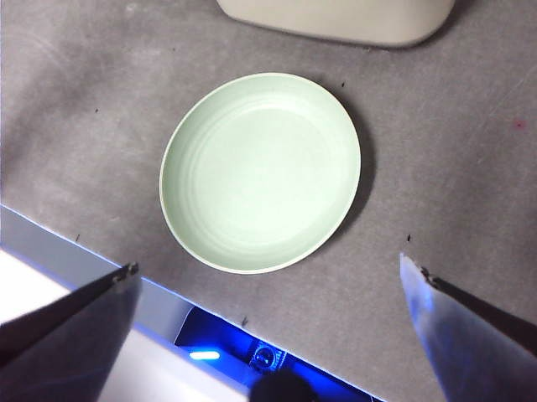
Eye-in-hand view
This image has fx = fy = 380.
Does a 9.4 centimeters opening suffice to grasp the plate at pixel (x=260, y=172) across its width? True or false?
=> false
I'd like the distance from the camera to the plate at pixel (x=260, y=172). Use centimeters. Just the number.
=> 37.3
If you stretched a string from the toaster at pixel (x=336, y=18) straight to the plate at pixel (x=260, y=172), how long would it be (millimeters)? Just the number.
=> 157
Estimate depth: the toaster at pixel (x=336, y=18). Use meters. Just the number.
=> 0.345
